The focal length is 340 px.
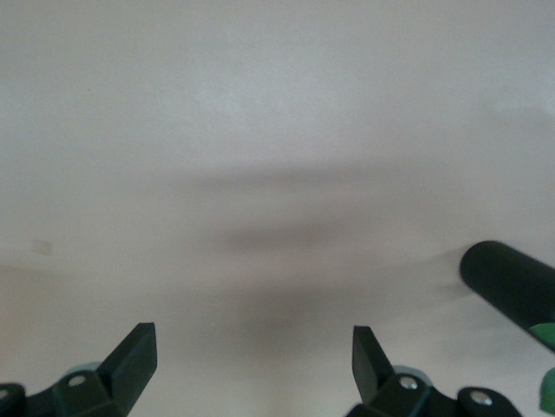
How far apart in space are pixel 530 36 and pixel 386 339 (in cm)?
53.7

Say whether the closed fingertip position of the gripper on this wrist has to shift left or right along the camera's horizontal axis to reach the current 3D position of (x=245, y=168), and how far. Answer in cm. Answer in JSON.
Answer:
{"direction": "left", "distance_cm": 4.2}

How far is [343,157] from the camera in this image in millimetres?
528

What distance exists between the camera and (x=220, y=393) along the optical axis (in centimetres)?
60.8

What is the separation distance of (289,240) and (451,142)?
30.3cm

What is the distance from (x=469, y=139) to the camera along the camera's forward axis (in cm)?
53.1

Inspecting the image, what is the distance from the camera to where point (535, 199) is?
22.00 inches

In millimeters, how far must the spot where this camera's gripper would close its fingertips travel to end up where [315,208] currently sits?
391

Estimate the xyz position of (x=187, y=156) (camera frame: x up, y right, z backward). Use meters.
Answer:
(0.082, -0.142, -0.516)

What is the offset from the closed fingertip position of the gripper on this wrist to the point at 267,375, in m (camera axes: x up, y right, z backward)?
(-0.240, -0.011, -0.441)

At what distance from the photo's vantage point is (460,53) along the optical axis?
502 millimetres

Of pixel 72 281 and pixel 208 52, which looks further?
pixel 72 281

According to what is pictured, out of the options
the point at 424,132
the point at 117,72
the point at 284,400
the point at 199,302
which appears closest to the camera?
the point at 117,72

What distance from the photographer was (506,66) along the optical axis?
0.509m

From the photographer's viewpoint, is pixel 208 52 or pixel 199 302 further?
pixel 199 302

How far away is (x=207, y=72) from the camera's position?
1.612 feet

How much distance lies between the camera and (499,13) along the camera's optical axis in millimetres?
492

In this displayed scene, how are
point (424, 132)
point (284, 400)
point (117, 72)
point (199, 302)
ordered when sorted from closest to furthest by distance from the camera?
point (117, 72) < point (424, 132) < point (199, 302) < point (284, 400)

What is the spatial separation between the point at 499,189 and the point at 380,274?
0.241 meters

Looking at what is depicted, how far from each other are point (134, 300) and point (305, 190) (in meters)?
0.340

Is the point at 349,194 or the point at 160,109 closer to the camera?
the point at 160,109

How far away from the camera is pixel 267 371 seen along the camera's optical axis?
0.603 m

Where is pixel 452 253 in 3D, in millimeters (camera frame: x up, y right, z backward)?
(-74, 296, -572)

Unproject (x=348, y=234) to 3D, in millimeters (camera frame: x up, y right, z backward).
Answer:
(-42, 113, -556)

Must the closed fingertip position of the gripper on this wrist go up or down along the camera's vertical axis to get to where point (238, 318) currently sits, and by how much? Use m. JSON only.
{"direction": "down", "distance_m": 0.127}

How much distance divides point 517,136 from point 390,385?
22.72 inches

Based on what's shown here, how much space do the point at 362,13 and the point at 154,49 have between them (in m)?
0.306
